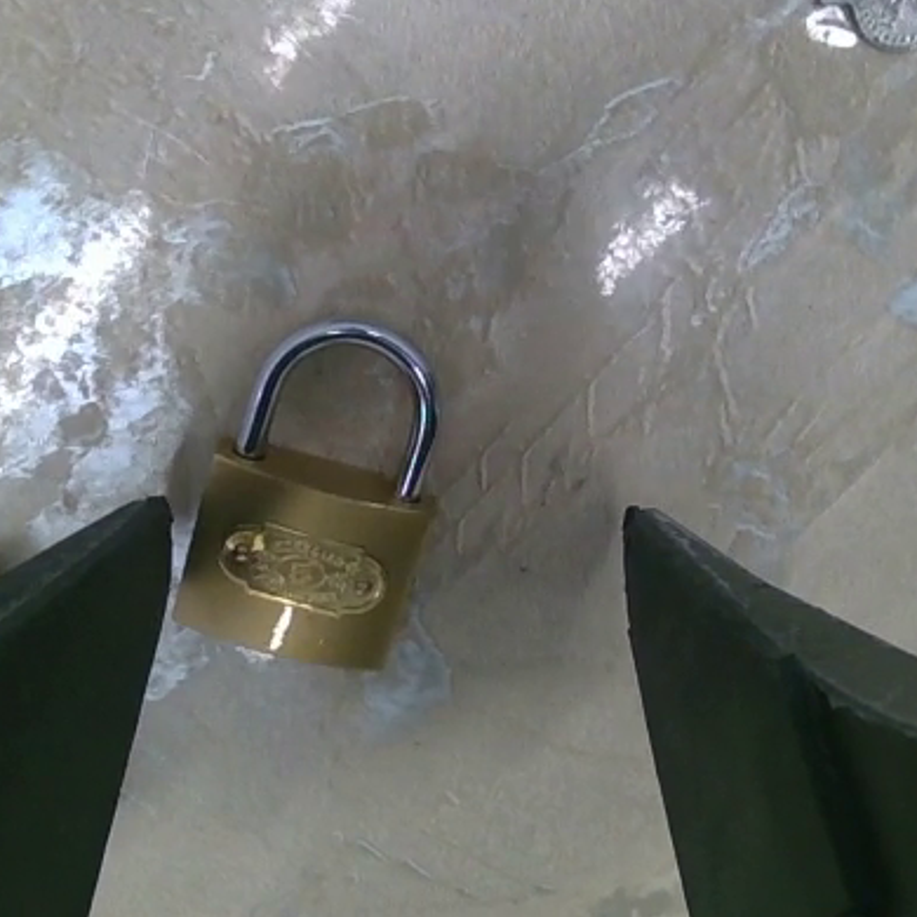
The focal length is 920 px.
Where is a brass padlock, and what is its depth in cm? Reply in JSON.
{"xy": [309, 563], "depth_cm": 14.8}
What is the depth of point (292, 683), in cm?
16.7
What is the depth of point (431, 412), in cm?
15.1
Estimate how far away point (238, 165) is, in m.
0.14
